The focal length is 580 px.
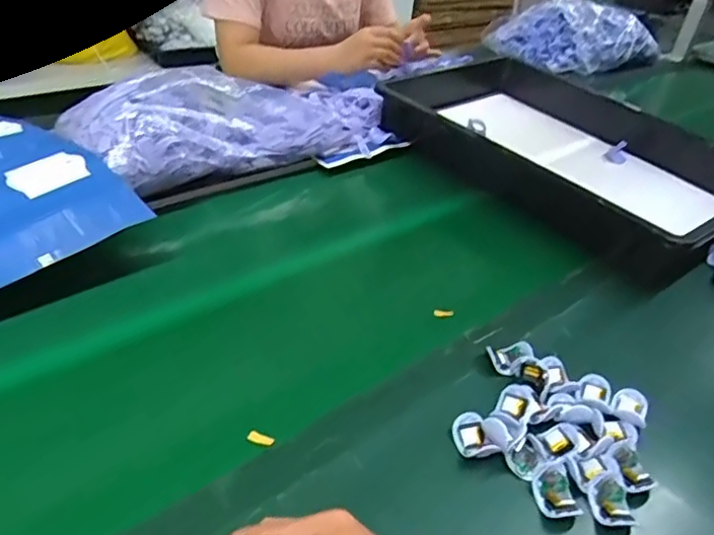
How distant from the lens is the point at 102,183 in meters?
0.663

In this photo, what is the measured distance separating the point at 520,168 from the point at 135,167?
1.653 feet

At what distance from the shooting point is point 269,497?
437mm

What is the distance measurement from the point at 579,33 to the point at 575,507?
124.1 centimetres

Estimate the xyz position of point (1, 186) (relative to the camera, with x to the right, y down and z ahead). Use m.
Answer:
(-0.406, -0.092, 0.657)

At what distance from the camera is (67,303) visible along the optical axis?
0.652 meters

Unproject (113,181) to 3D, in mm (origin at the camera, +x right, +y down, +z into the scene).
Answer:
(-283, -99, 668)

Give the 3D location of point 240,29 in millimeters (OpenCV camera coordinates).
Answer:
(-234, -479, 1161)

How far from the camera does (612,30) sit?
1391mm

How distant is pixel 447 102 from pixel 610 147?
391 mm

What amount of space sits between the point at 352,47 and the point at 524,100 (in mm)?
356

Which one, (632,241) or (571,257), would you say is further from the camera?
(571,257)

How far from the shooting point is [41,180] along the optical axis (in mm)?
659

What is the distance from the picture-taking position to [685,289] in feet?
2.399

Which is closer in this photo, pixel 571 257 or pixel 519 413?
pixel 519 413

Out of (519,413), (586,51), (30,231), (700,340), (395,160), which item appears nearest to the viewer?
(519,413)

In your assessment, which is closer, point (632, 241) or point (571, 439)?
point (571, 439)

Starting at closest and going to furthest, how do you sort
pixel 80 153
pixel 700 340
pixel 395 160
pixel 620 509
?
pixel 620 509 → pixel 80 153 → pixel 700 340 → pixel 395 160

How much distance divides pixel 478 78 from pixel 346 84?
0.894ft

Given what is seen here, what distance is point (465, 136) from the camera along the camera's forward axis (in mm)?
854

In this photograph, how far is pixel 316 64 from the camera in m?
1.153

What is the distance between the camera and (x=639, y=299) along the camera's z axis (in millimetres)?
796

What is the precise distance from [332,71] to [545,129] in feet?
1.448
